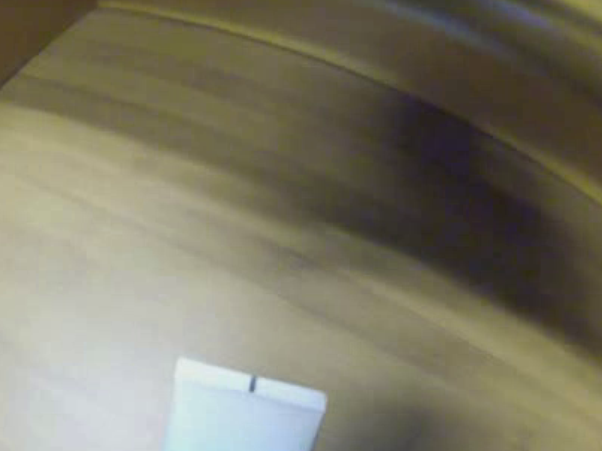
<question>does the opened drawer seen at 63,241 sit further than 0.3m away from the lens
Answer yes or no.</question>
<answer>No</answer>
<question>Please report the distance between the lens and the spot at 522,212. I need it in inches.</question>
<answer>7.4in</answer>
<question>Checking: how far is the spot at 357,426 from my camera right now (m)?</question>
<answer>0.141m</answer>
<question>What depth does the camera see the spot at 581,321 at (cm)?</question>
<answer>17.2cm</answer>
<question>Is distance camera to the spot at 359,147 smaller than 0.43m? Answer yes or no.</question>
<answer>Yes</answer>
